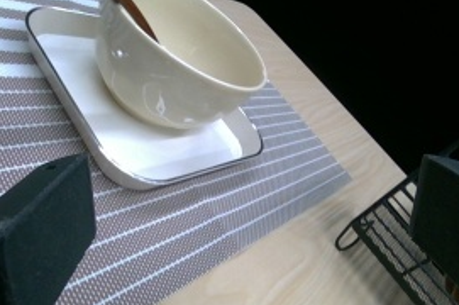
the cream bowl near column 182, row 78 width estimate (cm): 10
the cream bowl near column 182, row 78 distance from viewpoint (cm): 20
